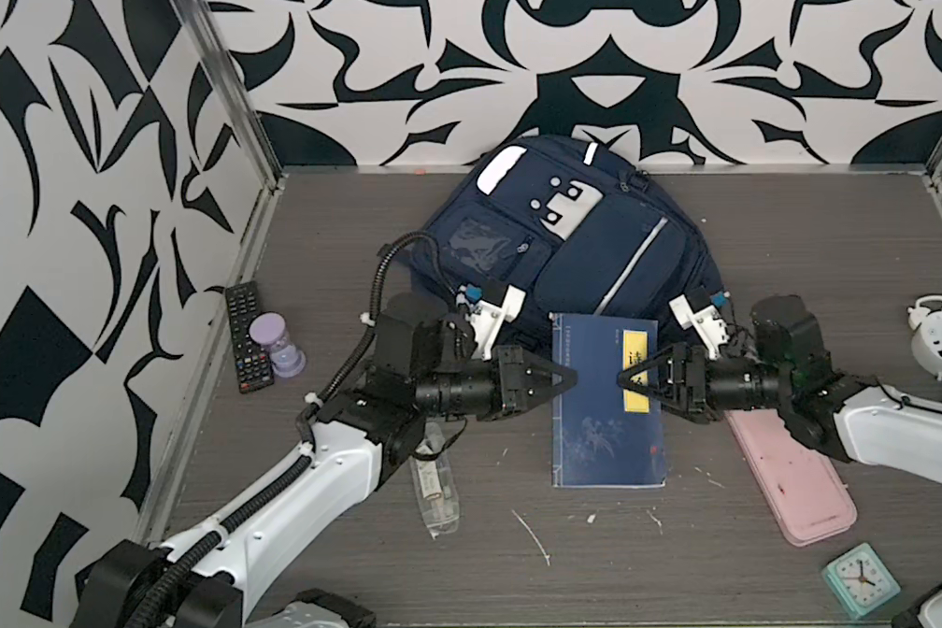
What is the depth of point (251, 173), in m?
1.250
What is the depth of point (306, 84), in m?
1.144
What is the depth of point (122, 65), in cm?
89.7
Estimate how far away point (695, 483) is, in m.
0.894
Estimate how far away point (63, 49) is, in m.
0.786
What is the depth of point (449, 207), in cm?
109.8
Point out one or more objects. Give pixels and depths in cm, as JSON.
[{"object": "green square alarm clock", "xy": [863, 583], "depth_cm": 79.8}, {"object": "black remote control", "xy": [252, 361], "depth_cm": 98.4}, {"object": "small purple bottle", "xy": [268, 329], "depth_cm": 92.3}]
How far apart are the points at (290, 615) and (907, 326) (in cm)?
85.6
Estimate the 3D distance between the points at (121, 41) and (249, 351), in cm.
43.3
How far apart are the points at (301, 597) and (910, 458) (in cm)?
56.5
